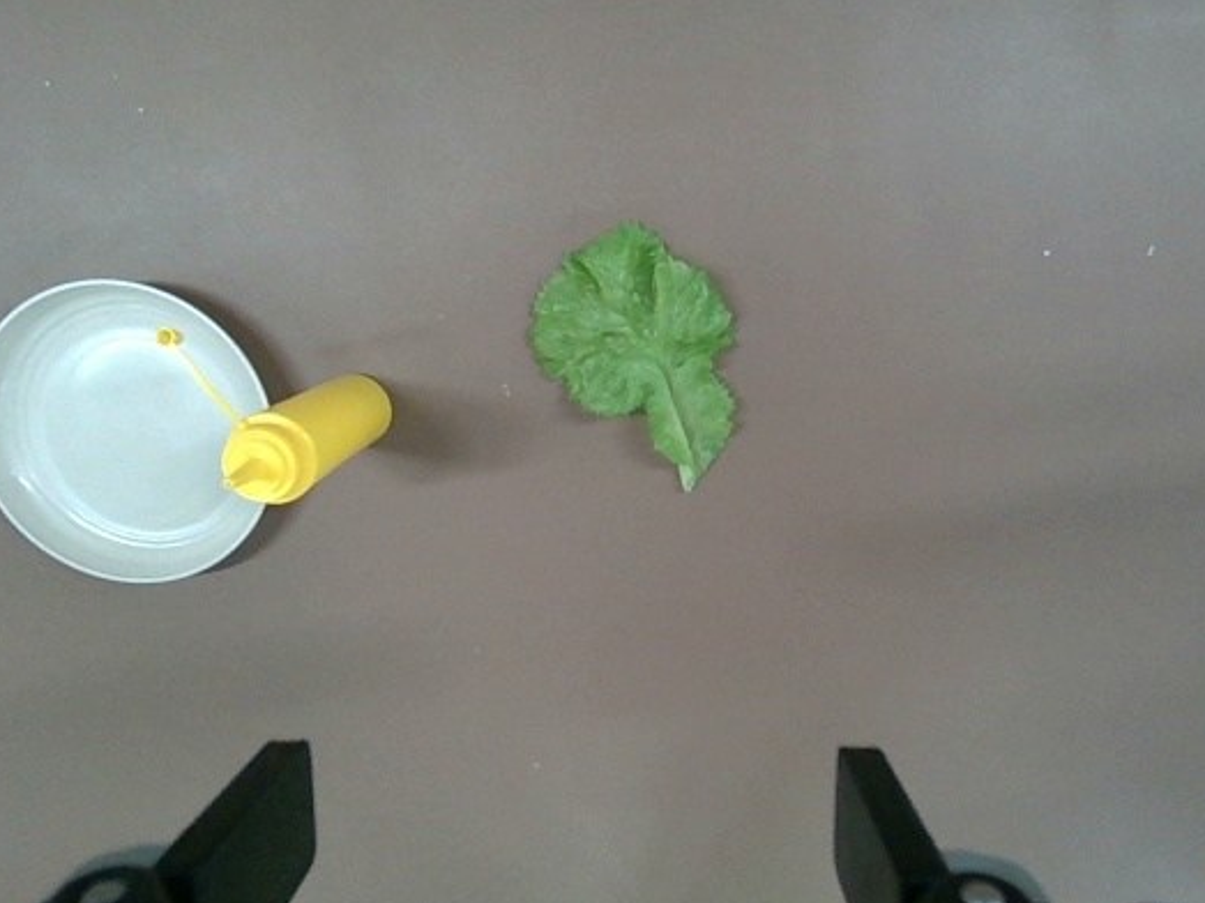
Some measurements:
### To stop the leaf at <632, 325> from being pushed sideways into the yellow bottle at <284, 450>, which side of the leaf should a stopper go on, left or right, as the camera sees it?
Left.

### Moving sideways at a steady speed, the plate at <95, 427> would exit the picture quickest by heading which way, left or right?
Left.

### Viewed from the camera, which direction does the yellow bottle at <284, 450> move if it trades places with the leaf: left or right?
Right.

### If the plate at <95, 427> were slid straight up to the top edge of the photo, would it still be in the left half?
Yes.

